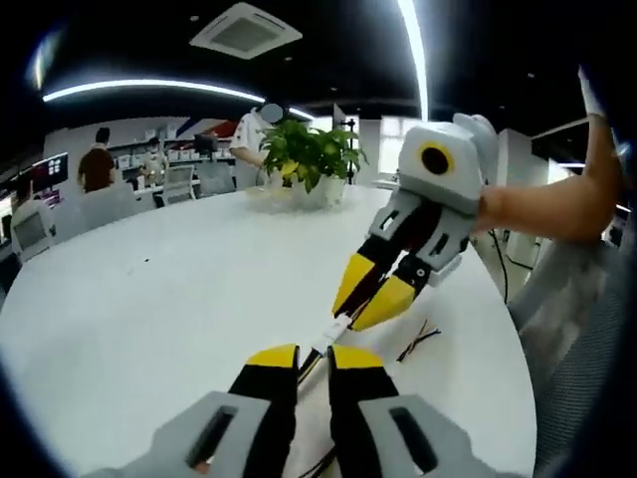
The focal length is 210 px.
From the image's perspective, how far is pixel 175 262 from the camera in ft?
1.016

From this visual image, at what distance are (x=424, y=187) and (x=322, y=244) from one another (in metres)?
0.281

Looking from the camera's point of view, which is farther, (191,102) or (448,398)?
(191,102)

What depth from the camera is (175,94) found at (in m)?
2.870

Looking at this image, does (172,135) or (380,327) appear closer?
(380,327)

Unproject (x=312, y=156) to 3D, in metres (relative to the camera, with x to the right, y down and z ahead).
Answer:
(-0.017, -0.297, 0.655)

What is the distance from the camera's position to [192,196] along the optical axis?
2592mm

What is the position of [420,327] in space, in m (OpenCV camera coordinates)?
(0.115, 0.090, 0.202)

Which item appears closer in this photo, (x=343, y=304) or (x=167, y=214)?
(x=343, y=304)

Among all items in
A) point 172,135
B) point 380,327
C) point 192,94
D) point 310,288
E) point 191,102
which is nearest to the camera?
point 380,327

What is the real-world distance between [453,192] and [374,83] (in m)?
4.438

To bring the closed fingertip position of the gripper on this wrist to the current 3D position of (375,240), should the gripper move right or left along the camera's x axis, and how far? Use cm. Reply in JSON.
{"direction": "right", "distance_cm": 5.1}

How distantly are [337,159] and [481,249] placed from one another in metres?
3.220

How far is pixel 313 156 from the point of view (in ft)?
2.150

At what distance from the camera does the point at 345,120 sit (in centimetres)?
211.0

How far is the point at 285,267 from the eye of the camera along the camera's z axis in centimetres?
32.5

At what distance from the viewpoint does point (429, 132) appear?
129mm

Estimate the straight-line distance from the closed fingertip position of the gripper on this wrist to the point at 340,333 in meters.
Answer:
0.025

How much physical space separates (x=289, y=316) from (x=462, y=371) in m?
0.190

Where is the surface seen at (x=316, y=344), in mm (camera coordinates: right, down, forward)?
(-1, 63, 126)

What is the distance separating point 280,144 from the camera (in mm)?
653

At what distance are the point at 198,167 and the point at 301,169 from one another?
7.642 ft

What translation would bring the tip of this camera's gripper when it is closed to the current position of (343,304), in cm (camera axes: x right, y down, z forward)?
(2.2, -0.8, 2.6)

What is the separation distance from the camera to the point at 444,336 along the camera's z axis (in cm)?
18.5

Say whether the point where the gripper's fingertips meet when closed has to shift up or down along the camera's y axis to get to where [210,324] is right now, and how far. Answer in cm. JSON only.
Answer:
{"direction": "down", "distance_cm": 3.2}

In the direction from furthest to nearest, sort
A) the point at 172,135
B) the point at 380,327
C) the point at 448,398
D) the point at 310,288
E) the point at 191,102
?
the point at 172,135
the point at 191,102
the point at 310,288
the point at 380,327
the point at 448,398

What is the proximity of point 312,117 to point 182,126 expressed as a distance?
3548 mm
